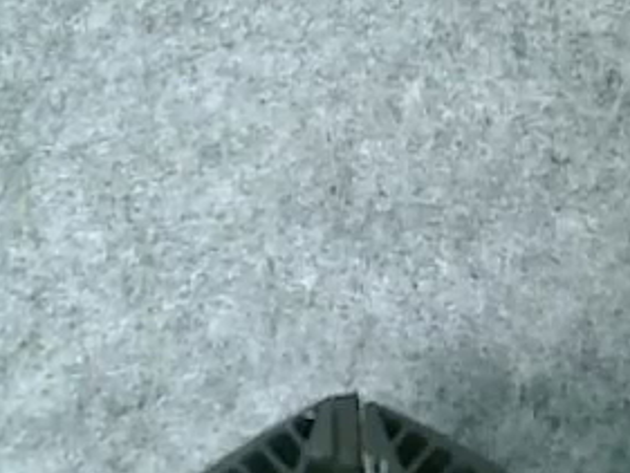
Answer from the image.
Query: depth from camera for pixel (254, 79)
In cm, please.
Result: 20.3 centimetres.
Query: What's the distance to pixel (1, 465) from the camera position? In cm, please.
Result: 17.9 centimetres.
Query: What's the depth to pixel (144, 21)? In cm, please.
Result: 21.2 centimetres.
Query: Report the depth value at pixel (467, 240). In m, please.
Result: 0.182 metres.
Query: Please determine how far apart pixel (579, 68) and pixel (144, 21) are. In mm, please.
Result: 88 millimetres.
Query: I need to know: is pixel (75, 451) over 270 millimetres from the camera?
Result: No.
